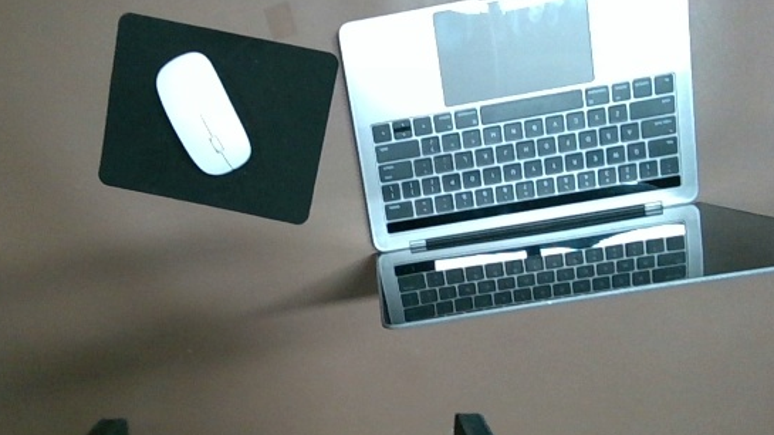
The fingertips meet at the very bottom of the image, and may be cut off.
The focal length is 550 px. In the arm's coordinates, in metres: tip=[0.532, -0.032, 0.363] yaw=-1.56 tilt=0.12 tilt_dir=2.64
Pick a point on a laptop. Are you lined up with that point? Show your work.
Laptop: pixel (526, 118)
Going straight down, the gripper lands at: (342, 211)
Error right in the picture ≈ 0.168 m
Error up in the picture ≈ 0.083 m
Picture right, in the arm's axes = (cos(yaw), sin(yaw)) = (cos(-1.56), sin(-1.56)) = (0.011, -1.000)
Picture up, in the arm's axes = (-sin(yaw), cos(yaw)) = (1.000, 0.011)
Move = error right × picture right + error up × picture up = 0.168 × (0.011, -1.000) + 0.083 × (1.000, 0.011) = (0.085, -0.167) m
New position = tip + move = (0.532, -0.032) + (0.085, -0.167) = (0.617, -0.199) m
Length of the move = √(0.085² + (-0.167)²) = 0.187 m
Lined up (within 0.02 m)? 0.187 ≥ 0.02, so no
